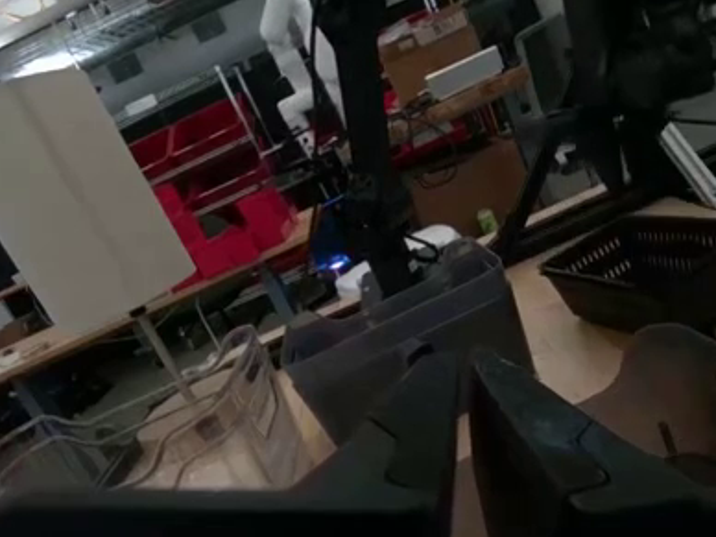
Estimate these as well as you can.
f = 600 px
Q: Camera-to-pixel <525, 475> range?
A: Maybe 7.0 cm.
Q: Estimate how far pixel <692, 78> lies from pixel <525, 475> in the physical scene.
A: I get 48.0 cm.
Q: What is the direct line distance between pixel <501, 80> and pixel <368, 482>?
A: Best guess: 274.9 cm.
